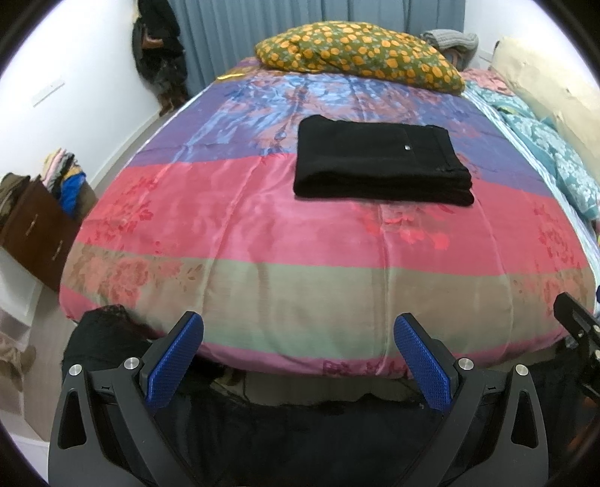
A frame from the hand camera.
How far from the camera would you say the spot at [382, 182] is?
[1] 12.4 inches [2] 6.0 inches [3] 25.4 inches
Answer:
[1] 12.4 inches
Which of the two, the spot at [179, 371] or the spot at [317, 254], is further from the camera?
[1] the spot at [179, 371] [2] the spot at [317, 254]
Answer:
[2] the spot at [317, 254]
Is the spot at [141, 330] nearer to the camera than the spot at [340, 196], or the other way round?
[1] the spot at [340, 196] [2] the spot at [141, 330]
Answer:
[2] the spot at [141, 330]
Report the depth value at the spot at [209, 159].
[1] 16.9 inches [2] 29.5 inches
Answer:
[1] 16.9 inches
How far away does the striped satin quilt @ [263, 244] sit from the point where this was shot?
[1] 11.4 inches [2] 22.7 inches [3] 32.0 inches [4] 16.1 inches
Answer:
[1] 11.4 inches
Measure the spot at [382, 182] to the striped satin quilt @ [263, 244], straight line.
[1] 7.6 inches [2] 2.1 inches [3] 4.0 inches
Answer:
[1] 7.6 inches
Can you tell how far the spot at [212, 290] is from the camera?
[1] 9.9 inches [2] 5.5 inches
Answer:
[1] 9.9 inches
